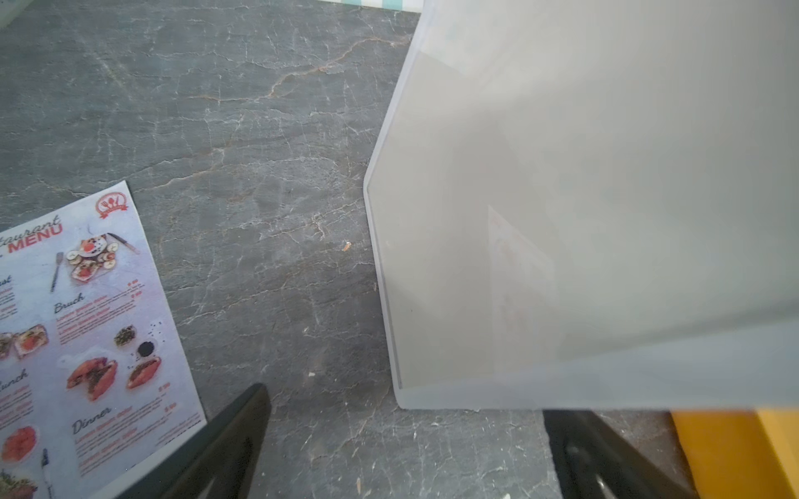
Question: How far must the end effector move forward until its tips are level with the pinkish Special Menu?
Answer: 0.053 m

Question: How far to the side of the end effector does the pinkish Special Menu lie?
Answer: 0.189 m left

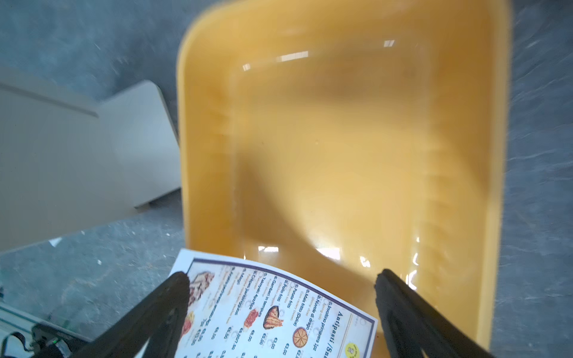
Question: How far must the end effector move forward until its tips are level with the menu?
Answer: 0.042 m

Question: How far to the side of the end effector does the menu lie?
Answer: 0.022 m left

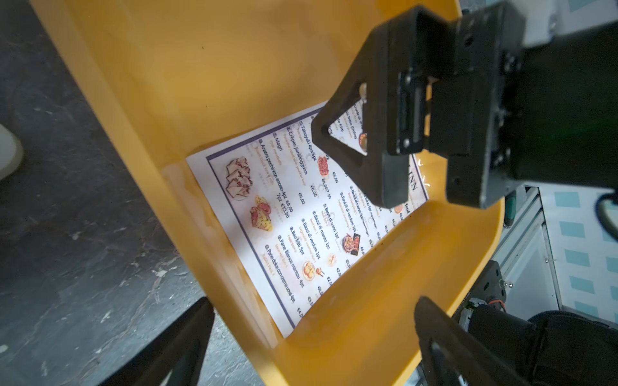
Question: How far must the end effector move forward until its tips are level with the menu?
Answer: 0.087 m

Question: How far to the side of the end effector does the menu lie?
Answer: 0.009 m left

